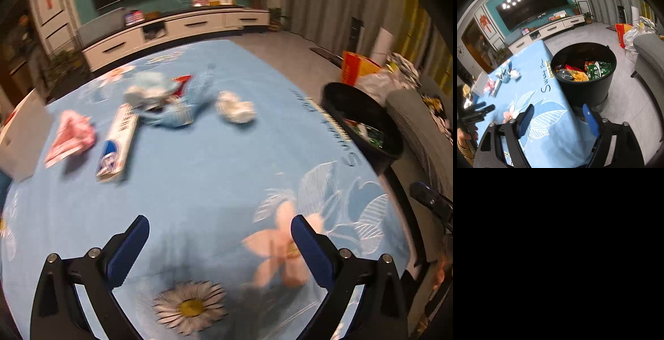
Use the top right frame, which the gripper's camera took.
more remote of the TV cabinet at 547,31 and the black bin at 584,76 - the TV cabinet
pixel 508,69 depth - 32.1 cm
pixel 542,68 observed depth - 28.8 cm
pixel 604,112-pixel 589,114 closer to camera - pixel 589,114
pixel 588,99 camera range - 24.2 cm
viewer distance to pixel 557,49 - 122.6 cm
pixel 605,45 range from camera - 90.3 cm
